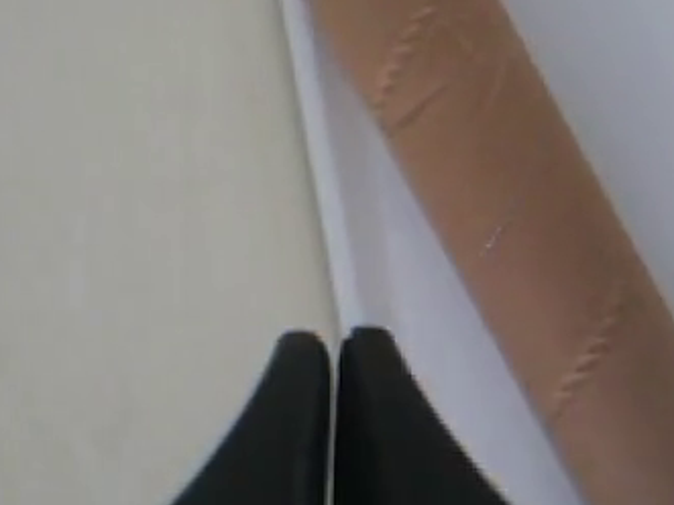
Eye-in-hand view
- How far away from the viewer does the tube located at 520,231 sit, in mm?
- 282 mm
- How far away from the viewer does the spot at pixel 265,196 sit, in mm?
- 318 mm
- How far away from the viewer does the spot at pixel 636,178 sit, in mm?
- 319 mm
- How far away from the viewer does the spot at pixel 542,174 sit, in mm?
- 281 mm
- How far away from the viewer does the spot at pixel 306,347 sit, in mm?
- 112 mm
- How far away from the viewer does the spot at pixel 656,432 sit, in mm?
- 290 mm
